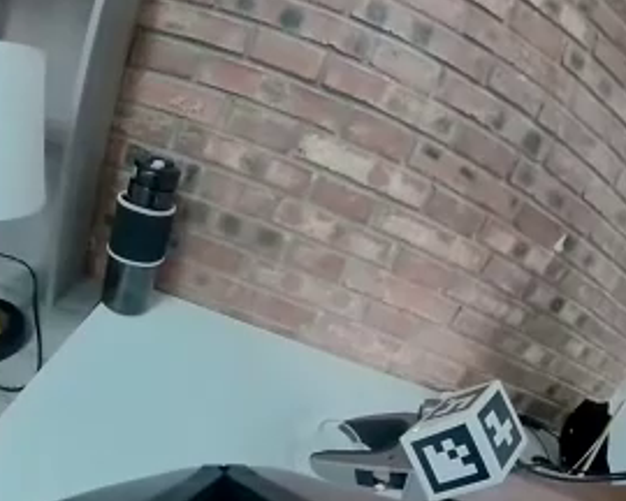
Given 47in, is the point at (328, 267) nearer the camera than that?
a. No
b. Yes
b
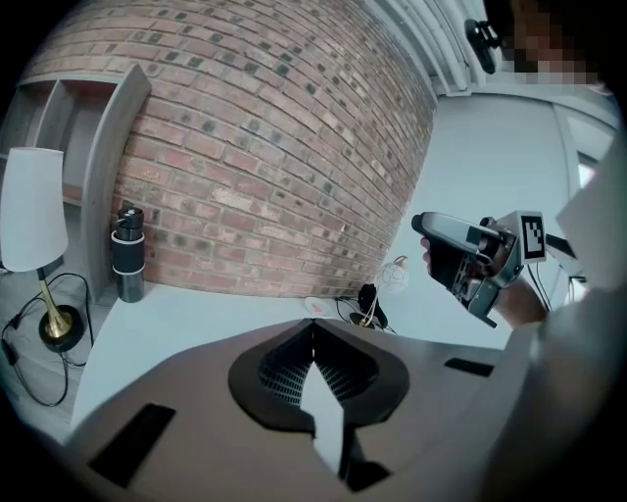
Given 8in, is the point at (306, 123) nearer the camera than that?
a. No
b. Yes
a
